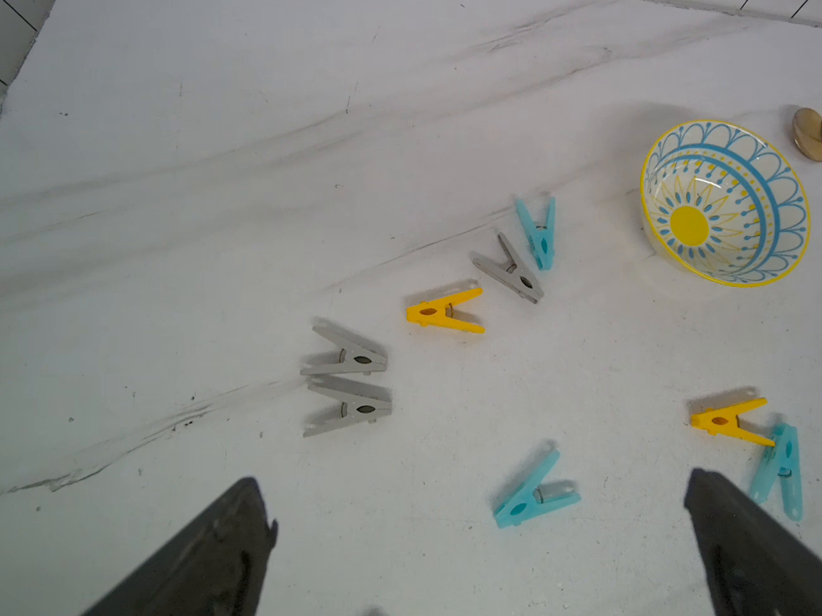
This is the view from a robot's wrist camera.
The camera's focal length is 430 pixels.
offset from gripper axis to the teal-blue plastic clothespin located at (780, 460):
212 millimetres to the right, 163 millimetres down
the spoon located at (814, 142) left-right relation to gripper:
Right
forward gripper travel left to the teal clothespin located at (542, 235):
234 millimetres
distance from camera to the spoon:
378 millimetres
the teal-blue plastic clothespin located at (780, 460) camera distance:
290 millimetres
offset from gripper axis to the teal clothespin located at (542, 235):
59 millimetres to the right, 51 millimetres down
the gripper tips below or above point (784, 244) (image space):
Below
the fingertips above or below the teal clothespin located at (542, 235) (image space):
Below
